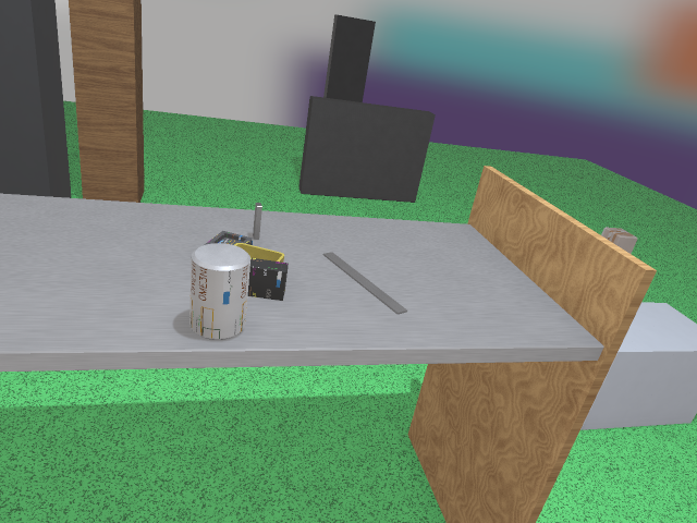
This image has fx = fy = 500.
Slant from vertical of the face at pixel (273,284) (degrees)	0
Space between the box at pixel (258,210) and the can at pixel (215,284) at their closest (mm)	259
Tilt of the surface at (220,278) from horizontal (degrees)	90
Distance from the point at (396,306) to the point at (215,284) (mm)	311
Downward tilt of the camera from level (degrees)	26
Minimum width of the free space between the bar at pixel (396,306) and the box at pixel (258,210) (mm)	127
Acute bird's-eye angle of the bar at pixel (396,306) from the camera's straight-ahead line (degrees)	40
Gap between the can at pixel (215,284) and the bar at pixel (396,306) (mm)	231
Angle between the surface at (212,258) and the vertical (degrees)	89
